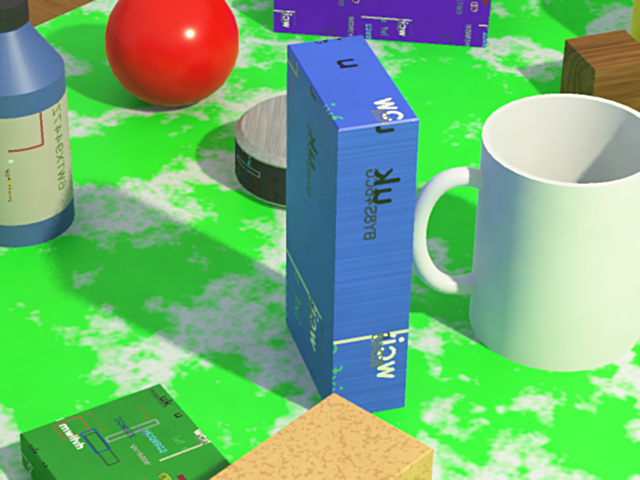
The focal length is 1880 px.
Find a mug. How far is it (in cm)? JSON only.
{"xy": [549, 232], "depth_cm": 91.7}
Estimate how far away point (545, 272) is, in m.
0.931
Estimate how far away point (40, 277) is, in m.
1.025
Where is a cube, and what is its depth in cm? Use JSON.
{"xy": [603, 67], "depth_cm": 114.6}
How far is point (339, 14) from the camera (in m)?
1.253
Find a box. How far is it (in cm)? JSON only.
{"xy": [349, 220], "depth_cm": 86.3}
